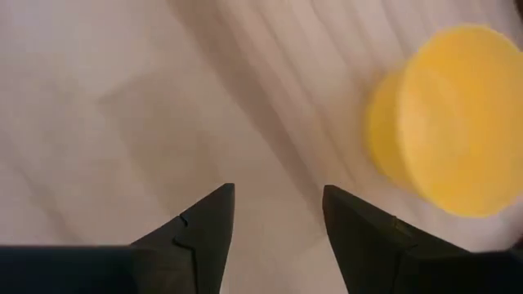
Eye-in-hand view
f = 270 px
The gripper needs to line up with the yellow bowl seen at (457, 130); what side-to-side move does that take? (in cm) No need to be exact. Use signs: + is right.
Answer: +15
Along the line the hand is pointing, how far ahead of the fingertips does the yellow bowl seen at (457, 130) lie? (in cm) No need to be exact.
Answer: 12
